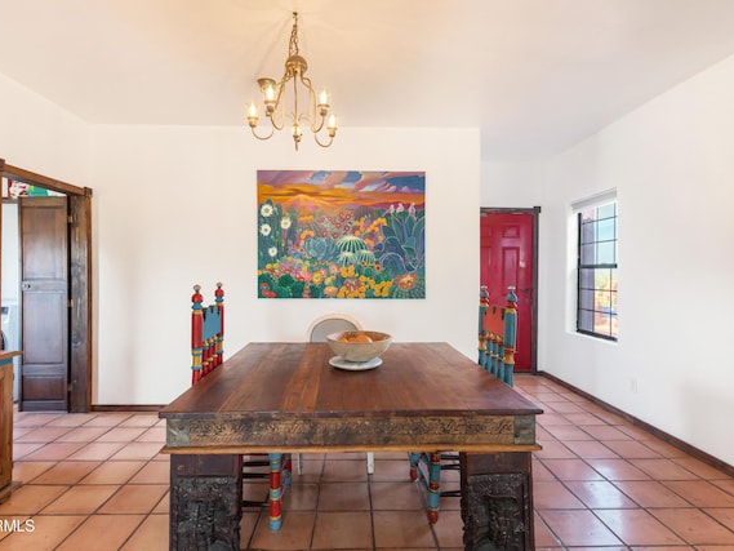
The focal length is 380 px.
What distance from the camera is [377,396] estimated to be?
54.1 inches

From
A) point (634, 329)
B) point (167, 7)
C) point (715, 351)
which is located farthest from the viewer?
point (634, 329)

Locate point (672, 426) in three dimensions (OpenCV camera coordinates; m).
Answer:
(2.22, 1.10, 2.83)

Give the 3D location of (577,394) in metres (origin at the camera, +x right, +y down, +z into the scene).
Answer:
(2.15, 1.22, 3.97)

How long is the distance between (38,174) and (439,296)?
11.0 ft

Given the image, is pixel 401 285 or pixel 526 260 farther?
pixel 526 260

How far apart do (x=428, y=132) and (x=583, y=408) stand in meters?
2.92

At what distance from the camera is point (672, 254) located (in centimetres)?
286

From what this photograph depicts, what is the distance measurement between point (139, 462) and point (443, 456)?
1.97 meters

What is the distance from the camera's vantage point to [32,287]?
3.25m

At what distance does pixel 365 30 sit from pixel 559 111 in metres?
1.95

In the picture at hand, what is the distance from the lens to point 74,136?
315 cm

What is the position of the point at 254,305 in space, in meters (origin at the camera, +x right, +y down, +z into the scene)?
(-1.02, 0.27, 3.40)

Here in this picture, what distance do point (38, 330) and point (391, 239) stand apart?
10.6 feet

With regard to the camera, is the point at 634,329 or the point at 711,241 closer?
the point at 711,241

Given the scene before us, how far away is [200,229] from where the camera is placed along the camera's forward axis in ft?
11.1

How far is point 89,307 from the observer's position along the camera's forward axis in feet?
10.8

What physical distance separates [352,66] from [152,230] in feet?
7.38

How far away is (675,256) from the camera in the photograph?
2.84 m

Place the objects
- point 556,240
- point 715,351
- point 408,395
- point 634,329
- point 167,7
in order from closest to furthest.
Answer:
point 408,395 → point 167,7 → point 715,351 → point 634,329 → point 556,240

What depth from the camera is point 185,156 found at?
337cm

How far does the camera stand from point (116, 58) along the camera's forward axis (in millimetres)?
2332

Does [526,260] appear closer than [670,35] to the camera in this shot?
No
